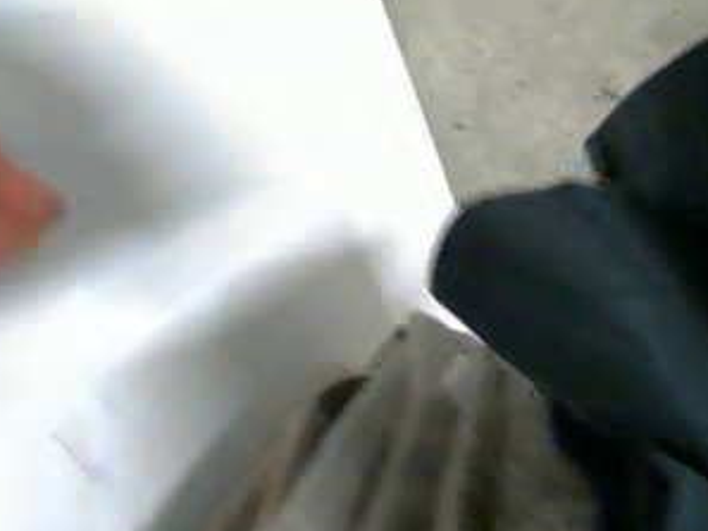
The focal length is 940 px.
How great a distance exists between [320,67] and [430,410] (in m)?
0.243

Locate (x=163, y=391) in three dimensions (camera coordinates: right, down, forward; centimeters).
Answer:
(-5.1, 3.4, 25.3)

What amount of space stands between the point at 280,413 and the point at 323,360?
1.65 inches

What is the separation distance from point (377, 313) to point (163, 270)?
0.507 feet

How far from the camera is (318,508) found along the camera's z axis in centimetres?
19.2

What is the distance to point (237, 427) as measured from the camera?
0.922 ft

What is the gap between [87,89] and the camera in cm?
25.8

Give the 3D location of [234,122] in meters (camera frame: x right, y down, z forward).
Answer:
(-0.042, -0.050, 0.333)

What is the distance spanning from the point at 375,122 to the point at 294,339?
182mm

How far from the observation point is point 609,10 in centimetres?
52.1

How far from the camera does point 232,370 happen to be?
0.286 m

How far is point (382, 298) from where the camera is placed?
16.45 inches

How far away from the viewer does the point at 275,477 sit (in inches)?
8.89

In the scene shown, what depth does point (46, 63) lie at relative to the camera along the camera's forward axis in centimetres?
24.5

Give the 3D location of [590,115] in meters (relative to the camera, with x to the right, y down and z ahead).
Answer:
(0.136, -0.087, 0.541)

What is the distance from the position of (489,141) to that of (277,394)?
0.990 feet

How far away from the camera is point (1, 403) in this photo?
20.1 cm
